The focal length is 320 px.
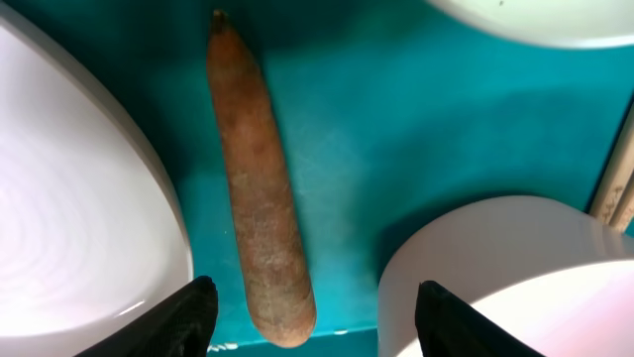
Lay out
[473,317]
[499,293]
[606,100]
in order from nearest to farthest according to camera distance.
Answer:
[473,317]
[499,293]
[606,100]

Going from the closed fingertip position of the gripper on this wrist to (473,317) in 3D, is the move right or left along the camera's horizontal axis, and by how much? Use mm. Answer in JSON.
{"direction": "right", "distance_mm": 35}

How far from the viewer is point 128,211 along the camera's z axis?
4.44 inches

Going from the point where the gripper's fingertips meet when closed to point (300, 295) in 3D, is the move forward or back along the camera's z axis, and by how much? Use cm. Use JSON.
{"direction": "forward", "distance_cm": 2.2}

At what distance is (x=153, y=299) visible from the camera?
0.14 metres

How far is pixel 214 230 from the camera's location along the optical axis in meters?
0.13

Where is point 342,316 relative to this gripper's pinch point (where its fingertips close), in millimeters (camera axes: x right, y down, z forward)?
(14, 41, 78)

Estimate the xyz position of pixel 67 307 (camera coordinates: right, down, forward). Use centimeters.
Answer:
(-11.1, 5.7, 14.1)

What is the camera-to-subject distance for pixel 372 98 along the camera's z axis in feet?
0.34

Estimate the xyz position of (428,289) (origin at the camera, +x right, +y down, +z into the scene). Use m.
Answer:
(0.030, 0.030, 0.088)

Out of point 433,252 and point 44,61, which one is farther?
point 433,252

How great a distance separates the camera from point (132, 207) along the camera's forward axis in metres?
0.11

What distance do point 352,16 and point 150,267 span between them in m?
0.12

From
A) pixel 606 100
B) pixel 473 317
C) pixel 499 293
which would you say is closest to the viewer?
pixel 473 317

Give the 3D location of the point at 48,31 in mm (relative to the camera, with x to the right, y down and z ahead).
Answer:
(-72, -39, 85)

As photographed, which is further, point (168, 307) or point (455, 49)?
point (455, 49)

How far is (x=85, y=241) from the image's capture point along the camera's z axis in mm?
120

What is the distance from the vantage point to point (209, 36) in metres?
0.08

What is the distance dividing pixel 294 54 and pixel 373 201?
0.210 feet

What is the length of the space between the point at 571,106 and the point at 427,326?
3.62 inches

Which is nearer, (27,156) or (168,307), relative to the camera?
(168,307)

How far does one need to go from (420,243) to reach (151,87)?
0.11m

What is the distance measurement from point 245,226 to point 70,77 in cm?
6.3

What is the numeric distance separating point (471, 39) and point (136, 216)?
12.5 cm

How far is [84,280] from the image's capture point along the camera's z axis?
13.2cm

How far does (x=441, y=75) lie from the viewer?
0.10 meters

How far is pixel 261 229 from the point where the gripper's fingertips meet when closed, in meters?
0.03
